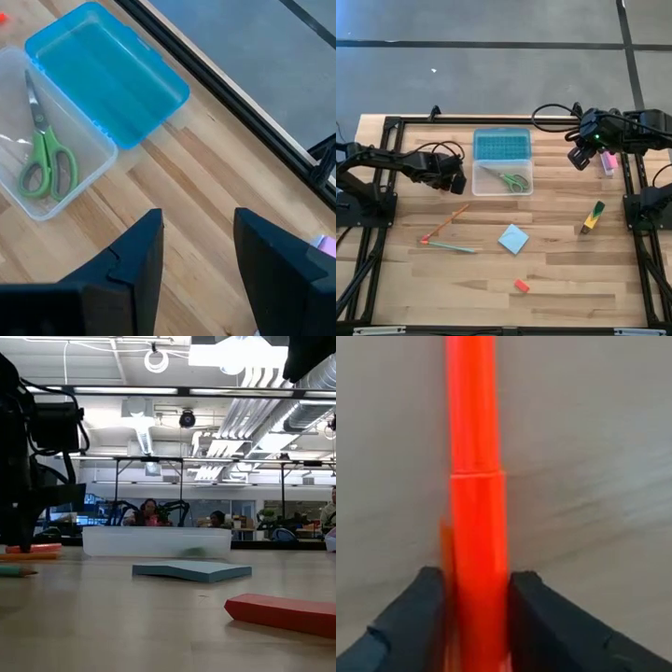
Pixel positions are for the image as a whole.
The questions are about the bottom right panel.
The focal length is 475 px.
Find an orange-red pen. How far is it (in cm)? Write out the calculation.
Pixel: (471, 406)
Endpoints: (449, 501), (504, 500)
Apparent span = √((504 - 449)² + (501 - 500)²) = 55 px
Physical span ≈ 1.2 cm
Depth = focal length · physical span / apparent span = 475 · 1.2 / 55 = 10.4 cm
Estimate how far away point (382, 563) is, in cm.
11.3
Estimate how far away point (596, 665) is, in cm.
6.4
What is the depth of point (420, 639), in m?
0.072
